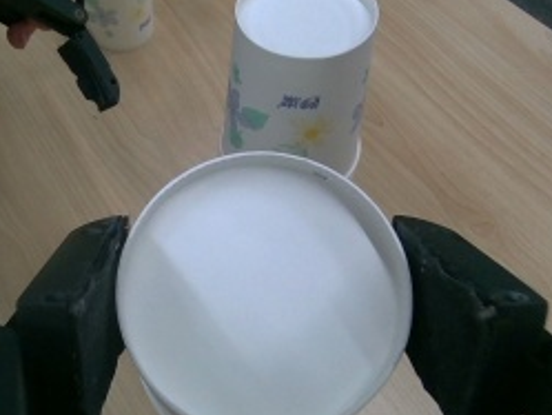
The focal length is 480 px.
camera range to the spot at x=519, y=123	39 centimetres
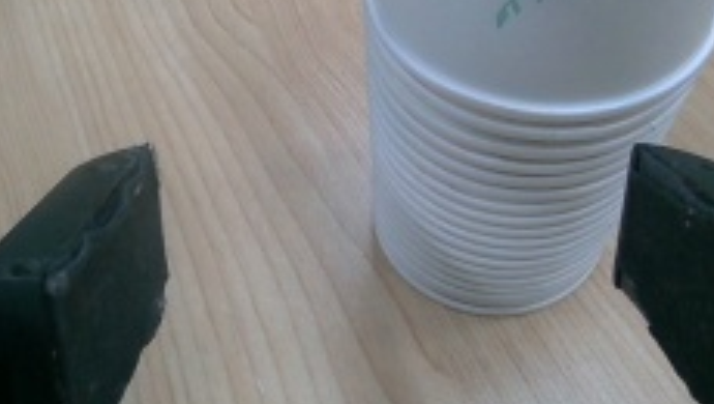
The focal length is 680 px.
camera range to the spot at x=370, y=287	21 centimetres
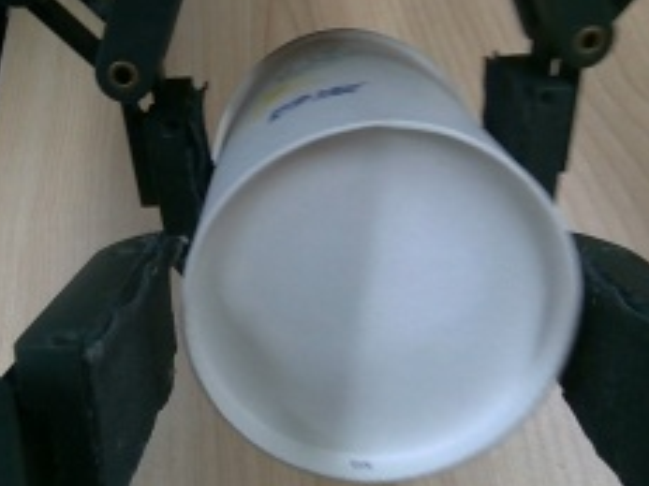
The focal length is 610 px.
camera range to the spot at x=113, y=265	8 centimetres
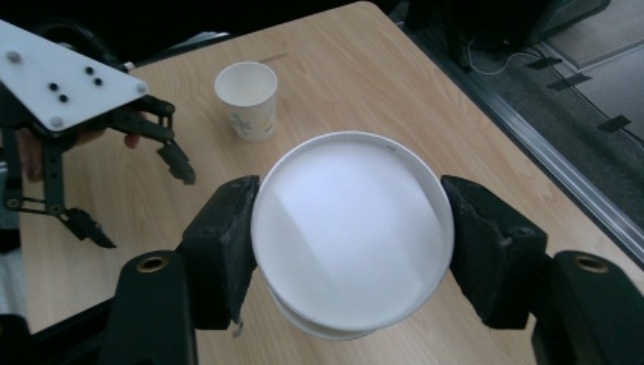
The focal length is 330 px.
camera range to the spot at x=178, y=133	44 centimetres
